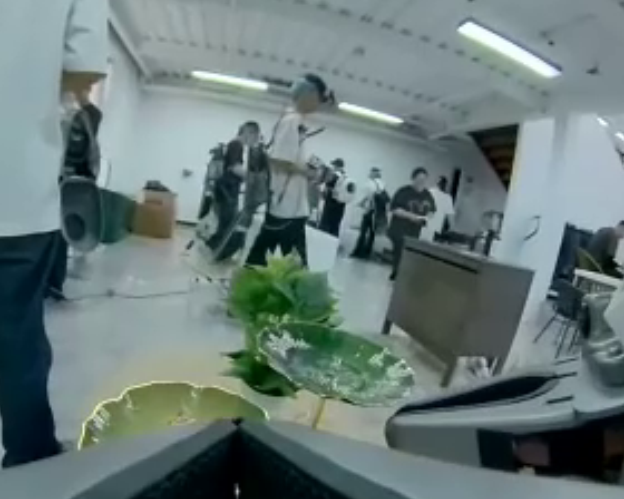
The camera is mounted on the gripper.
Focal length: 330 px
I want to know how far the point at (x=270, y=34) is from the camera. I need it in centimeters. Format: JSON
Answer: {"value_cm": 373.6}
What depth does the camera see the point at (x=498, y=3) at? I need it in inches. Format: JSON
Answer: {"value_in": 98.6}
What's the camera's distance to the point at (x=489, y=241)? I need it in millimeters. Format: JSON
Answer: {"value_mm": 2302}
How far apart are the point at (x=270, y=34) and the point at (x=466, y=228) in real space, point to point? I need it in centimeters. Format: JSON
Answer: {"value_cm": 425.4}
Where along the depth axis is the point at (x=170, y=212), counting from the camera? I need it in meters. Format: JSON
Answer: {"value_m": 4.347}
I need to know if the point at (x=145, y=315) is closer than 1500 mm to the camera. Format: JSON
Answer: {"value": false}
